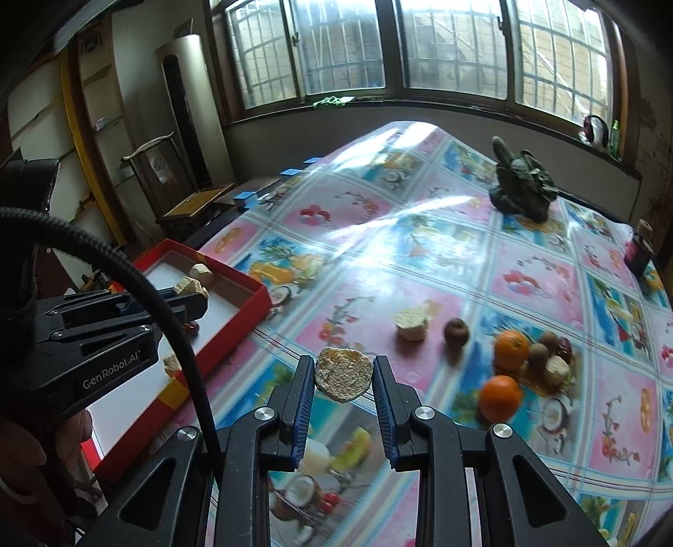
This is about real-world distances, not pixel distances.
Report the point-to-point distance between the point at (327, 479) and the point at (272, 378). Around 97 mm.
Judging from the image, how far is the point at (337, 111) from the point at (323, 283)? Around 1364 mm.
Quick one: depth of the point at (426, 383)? Around 190 mm.
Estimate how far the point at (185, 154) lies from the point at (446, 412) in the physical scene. Around 2001 mm.
